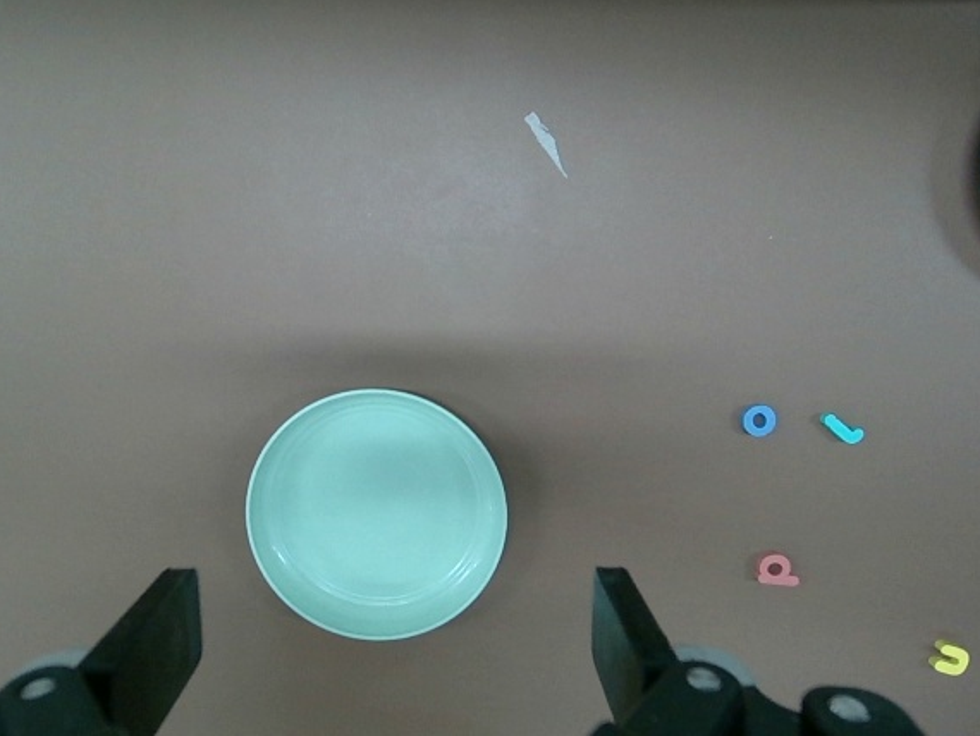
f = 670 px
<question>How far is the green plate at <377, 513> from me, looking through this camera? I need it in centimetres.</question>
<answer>Its depth is about 52.3 centimetres.</answer>
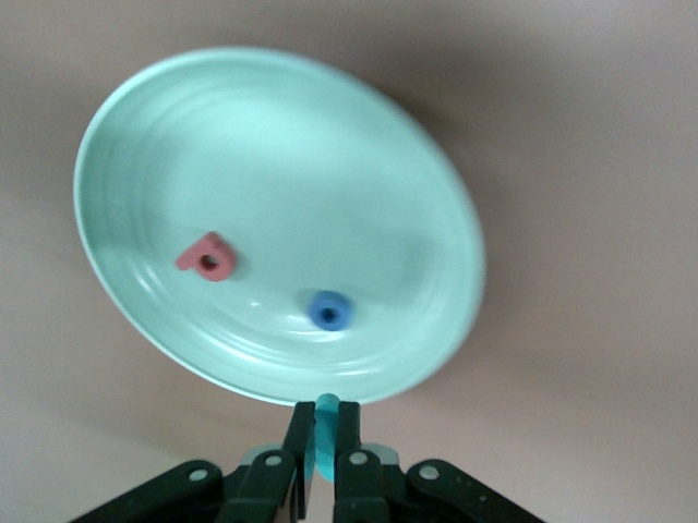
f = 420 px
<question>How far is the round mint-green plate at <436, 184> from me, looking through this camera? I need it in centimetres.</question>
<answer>Its depth is about 17.8 centimetres.</answer>
